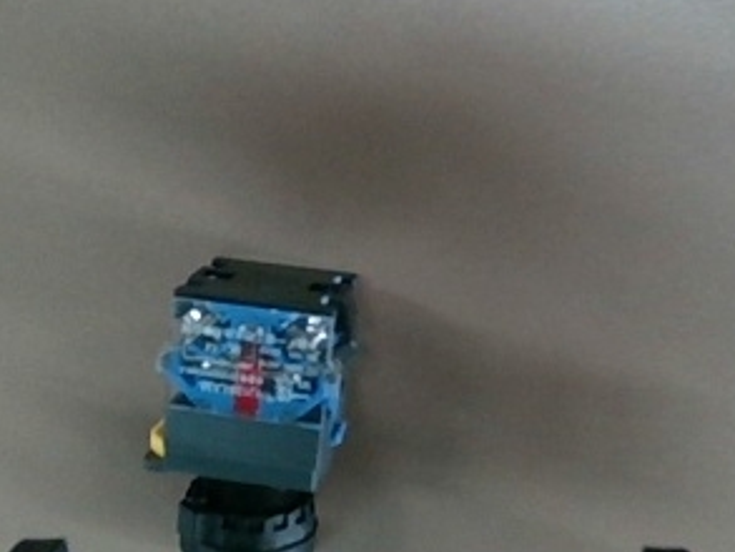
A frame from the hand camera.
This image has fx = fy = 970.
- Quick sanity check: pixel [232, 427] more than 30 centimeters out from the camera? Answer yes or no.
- No
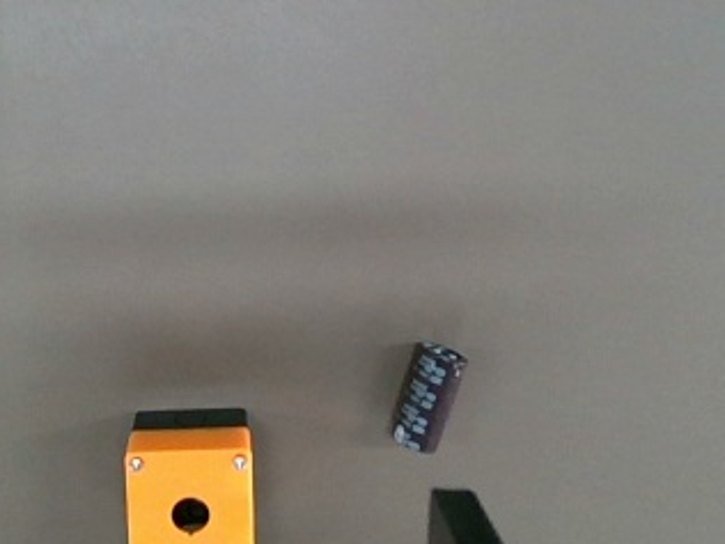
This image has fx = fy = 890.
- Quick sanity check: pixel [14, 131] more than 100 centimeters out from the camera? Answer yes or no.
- No
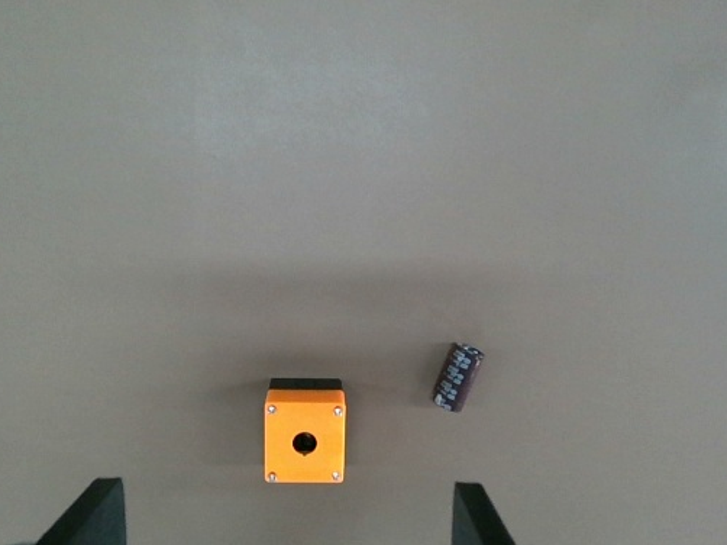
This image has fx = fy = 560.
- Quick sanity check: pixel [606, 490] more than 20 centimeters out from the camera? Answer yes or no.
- Yes
